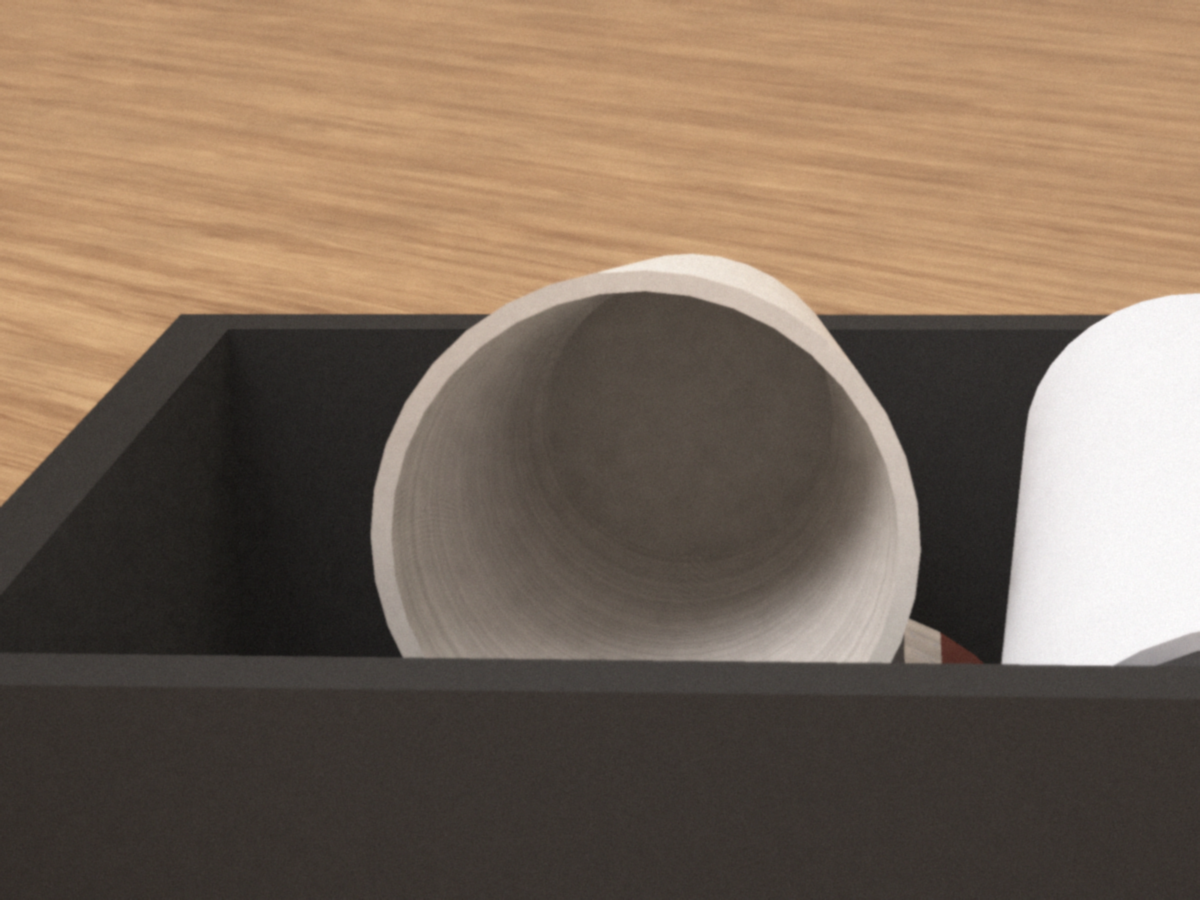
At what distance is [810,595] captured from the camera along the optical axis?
487mm

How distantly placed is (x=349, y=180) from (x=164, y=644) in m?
0.825

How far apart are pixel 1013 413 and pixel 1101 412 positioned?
9.5cm

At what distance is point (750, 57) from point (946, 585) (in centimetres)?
109.1

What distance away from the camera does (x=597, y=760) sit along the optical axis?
1.264 ft

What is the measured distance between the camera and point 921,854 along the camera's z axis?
38.5cm

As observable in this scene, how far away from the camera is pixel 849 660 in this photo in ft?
1.468

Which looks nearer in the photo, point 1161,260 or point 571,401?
point 571,401

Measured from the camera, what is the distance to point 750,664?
391 mm

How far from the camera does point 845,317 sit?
1.867ft

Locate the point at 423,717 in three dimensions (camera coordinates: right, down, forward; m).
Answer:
(-0.022, 0.034, 0.386)

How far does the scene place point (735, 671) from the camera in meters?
0.389

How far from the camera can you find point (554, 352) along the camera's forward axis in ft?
1.704

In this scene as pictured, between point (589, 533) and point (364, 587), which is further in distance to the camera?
point (364, 587)

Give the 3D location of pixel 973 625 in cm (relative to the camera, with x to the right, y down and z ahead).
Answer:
(7.0, 3.3, 57.4)

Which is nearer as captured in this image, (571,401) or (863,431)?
(863,431)

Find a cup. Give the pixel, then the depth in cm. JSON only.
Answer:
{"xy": [647, 482], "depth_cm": 53.0}

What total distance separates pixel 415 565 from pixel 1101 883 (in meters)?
0.119
